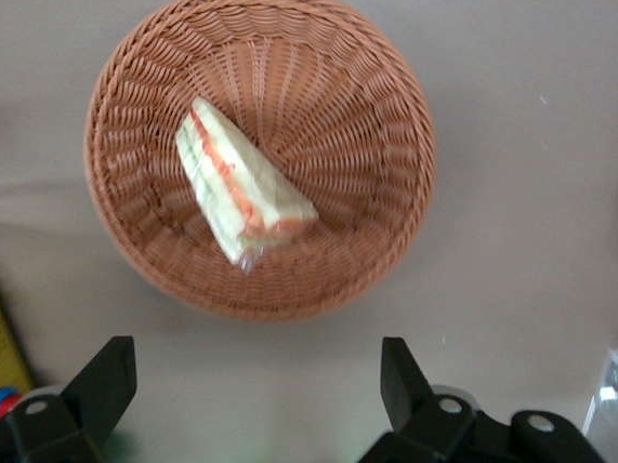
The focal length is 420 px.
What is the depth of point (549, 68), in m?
0.367
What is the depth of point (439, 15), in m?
0.352
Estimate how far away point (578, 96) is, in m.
0.375
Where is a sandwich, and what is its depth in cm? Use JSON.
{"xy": [238, 184], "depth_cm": 30.5}
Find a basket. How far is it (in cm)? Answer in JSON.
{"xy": [377, 106], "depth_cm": 36.4}
